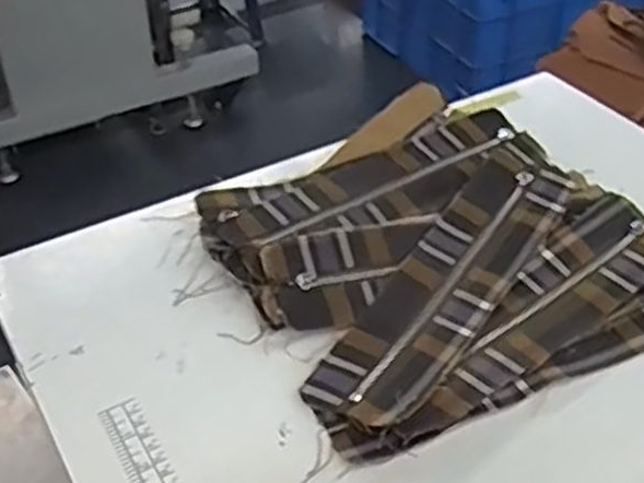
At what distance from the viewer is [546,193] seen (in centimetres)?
59.3

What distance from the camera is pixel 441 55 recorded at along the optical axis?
217.9 centimetres

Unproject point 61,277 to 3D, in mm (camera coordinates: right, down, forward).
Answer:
(-176, 24, 575)

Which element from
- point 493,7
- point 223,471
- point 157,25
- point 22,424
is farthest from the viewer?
point 157,25

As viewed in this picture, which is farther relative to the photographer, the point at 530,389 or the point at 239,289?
the point at 239,289

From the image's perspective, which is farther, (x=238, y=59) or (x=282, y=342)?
(x=238, y=59)

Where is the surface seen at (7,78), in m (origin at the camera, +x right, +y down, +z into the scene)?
(-0.661, -0.343, 1.784)

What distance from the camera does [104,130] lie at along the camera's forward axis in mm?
2006

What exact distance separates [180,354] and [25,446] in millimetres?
361

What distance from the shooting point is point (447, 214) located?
58.3 centimetres

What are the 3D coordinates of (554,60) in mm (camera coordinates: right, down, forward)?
(326, -253, 1168)

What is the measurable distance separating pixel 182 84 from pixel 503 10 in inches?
30.62

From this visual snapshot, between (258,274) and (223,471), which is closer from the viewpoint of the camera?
(223,471)

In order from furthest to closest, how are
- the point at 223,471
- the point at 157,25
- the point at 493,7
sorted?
the point at 157,25
the point at 493,7
the point at 223,471

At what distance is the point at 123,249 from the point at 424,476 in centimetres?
27.2

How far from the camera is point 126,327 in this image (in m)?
0.537

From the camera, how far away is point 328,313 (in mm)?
526

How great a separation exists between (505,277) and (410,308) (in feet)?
0.227

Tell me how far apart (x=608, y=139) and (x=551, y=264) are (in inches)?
7.24

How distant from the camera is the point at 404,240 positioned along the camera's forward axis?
56.0 cm

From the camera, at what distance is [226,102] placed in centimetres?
218.3

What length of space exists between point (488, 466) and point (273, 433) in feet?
0.391

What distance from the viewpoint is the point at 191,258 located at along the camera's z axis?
572 millimetres
